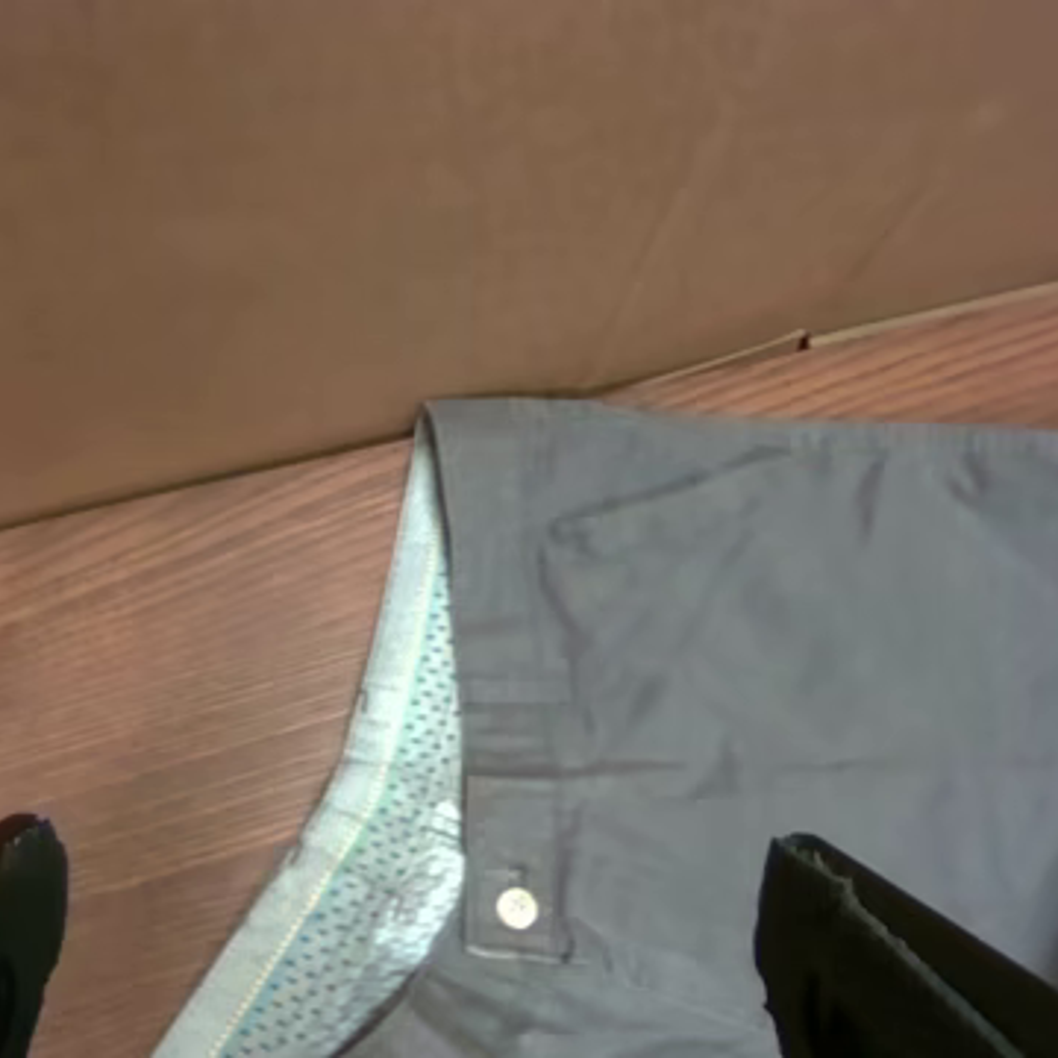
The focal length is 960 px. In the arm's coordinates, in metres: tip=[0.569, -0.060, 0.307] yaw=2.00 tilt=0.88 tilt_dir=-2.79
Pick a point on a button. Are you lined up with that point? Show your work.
Button: at (515, 909)
Where the gripper would land if it went straight down: (344, 932)
Gap right in the image: about 0.069 m
Gap up in the image: about 0.009 m
Image right, in the arm's axes = (cos(yaw), sin(yaw)) = (cos(2.00), sin(2.00)) = (-0.416, 0.909)
Image up, in the arm's axes = (-sin(yaw), cos(yaw)) = (-0.909, -0.416)
Move = gap right * image right + gap up * image up = 0.069 * (-0.416, 0.909) + 0.009 * (-0.909, -0.416) = (-0.037, 0.059) m
Target = tip + move = (0.569, -0.060) + (-0.037, 0.059) = (0.532, -0.001) m
Distance to move = sqrt((-0.037)^2 + 0.059^2) = 0.070 m
Lined up (within 0.02 m)? 0.070 >= 0.02, so no
